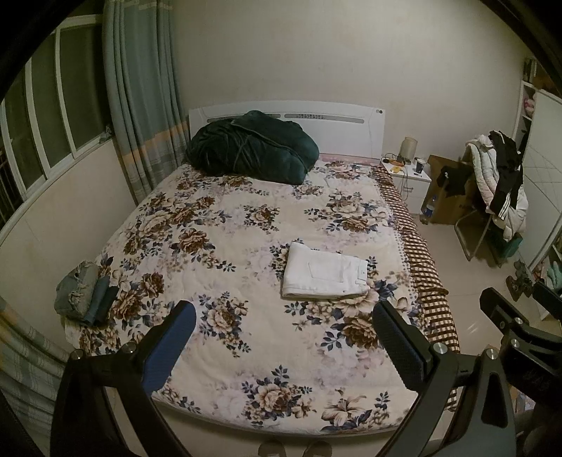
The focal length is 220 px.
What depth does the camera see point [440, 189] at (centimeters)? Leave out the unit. 155
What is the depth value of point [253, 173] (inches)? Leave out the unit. 54
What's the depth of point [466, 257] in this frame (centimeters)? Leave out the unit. 147
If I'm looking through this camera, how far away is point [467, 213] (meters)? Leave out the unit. 1.60
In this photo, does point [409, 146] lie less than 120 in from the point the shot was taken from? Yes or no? Yes
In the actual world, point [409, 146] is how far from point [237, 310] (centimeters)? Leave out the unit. 195
